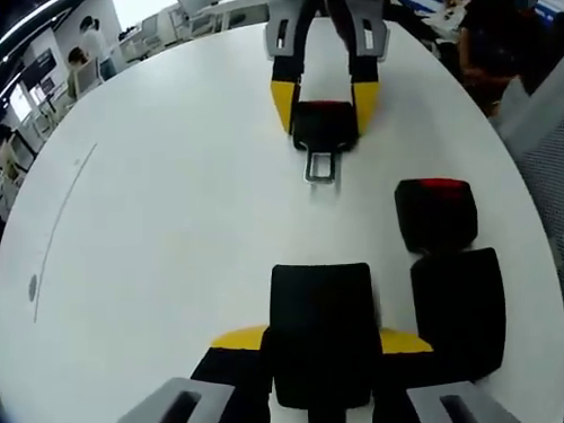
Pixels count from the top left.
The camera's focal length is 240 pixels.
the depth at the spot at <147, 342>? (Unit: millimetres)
roughly 139 millimeters
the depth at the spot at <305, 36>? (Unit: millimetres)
roughly 172 millimeters
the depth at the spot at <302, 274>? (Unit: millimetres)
roughly 111 millimeters
